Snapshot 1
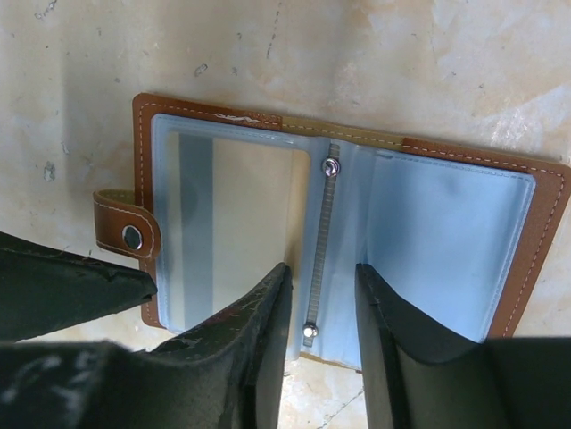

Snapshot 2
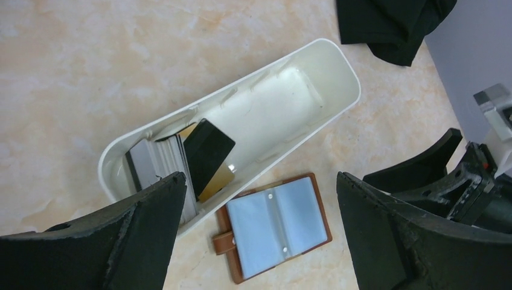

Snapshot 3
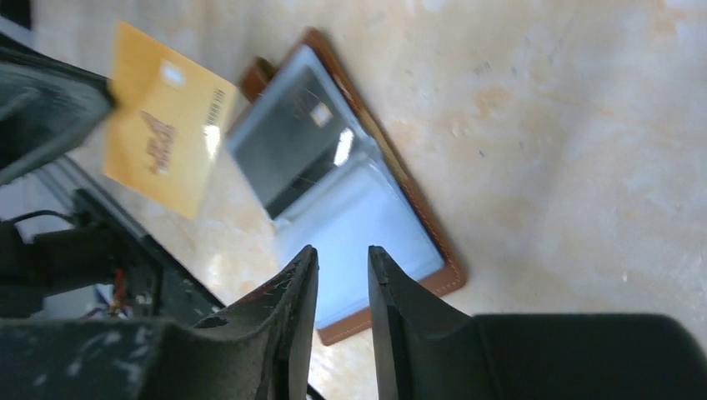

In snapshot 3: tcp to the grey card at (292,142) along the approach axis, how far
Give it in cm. about 8 cm
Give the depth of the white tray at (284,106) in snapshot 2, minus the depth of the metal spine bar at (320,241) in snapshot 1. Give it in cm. 25 cm
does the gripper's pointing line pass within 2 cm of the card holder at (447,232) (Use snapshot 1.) no
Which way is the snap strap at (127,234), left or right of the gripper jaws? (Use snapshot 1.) left
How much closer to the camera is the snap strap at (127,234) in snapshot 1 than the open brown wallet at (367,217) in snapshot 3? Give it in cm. 4 cm
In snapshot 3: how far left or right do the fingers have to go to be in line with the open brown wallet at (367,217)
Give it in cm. right 1 cm
